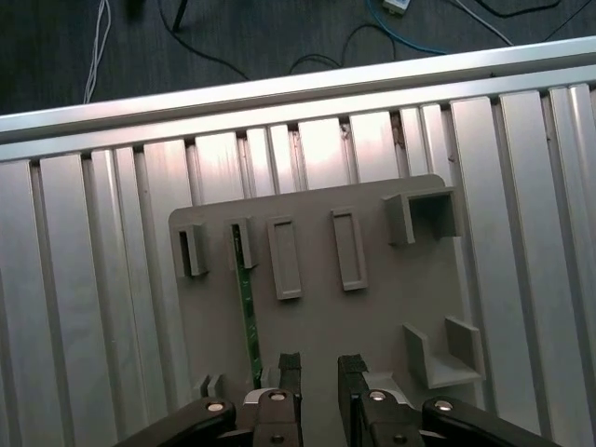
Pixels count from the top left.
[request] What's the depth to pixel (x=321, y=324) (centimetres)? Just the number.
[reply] 27.0
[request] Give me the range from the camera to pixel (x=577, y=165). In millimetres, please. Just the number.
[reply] 284
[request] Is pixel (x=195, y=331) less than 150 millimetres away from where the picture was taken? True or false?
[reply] False
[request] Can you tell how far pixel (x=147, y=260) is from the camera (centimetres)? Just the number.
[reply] 27.7
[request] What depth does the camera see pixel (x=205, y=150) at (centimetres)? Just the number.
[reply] 28.0
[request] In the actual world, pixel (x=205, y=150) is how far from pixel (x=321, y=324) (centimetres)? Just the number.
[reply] 15.7
